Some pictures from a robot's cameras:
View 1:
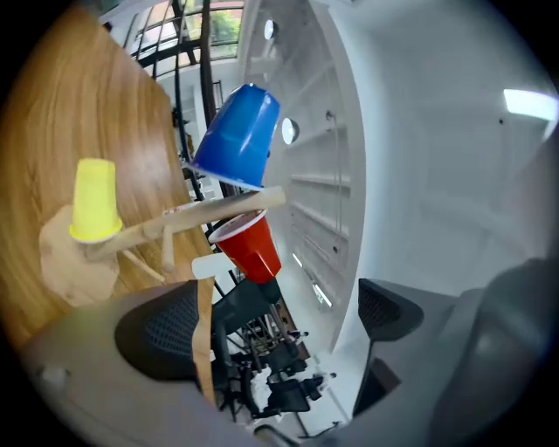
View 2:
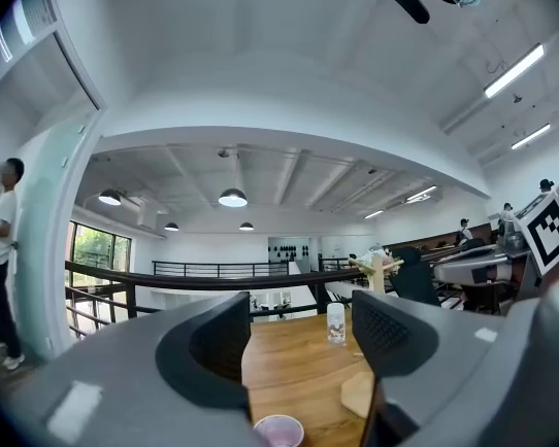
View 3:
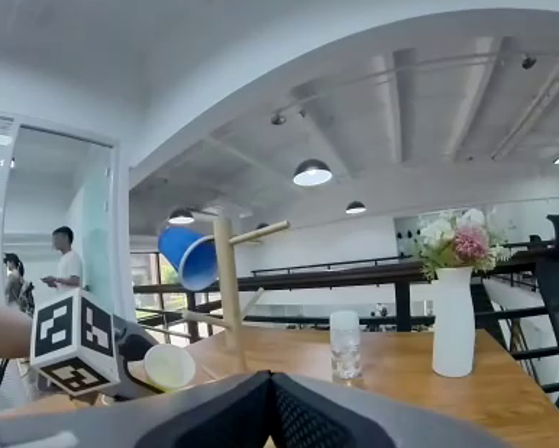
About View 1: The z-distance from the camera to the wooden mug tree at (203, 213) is 0.11 m.
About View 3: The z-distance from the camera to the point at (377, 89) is 3.18 m.
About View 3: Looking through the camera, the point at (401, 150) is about 5.08 m away.
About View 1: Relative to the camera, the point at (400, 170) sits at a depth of 1.22 m.
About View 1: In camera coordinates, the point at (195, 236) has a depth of 0.58 m.
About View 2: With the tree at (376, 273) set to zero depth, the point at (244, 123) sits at 0.88 m.
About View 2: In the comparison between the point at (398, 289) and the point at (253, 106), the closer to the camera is the point at (398, 289).
